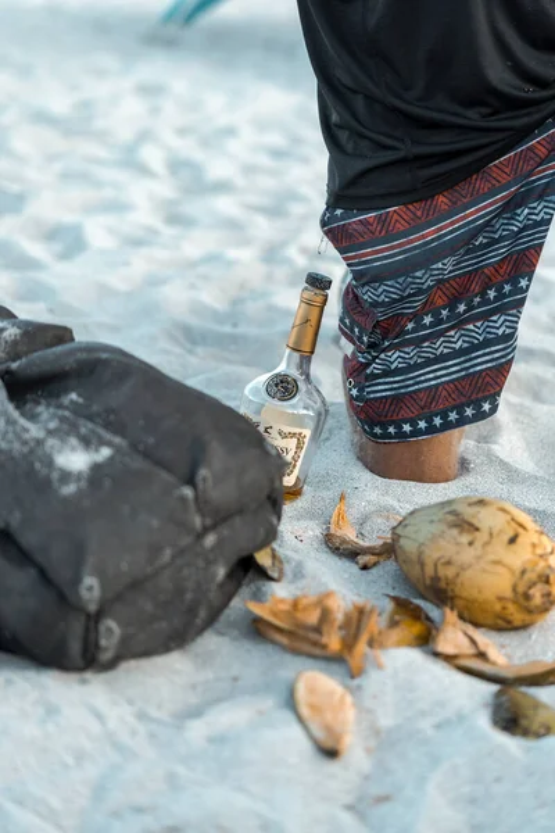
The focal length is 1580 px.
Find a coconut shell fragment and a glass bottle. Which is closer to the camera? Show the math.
Coconut shell fragment: at (325, 711), depth ≈ 148.1 cm
Glass bottle: at (293, 392), depth ≈ 191.7 cm
Compare the depths: 148.1 < 191.7
Closer: coconut shell fragment
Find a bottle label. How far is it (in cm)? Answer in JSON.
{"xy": [286, 444], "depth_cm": 187.8}
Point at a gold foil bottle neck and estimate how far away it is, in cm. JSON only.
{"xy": [307, 321], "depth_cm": 188.3}
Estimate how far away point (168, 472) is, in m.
1.55
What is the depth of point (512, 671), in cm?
156.0
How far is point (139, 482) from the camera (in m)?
1.52
